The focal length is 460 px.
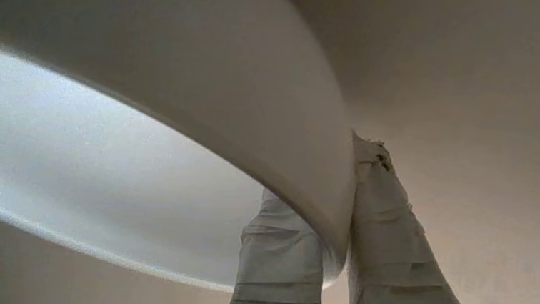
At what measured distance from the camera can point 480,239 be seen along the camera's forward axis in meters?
0.31

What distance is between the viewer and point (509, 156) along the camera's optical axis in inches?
11.61

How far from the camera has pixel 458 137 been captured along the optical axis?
0.968 ft

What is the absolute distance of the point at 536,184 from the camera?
30.1 centimetres

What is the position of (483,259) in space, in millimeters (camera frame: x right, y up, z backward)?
(150, -75, -311)

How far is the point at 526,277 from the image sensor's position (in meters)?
0.29

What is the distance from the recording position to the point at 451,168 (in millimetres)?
310

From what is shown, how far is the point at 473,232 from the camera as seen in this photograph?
31.6cm

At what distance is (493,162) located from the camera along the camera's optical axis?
0.979 feet

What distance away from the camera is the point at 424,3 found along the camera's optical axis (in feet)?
0.87
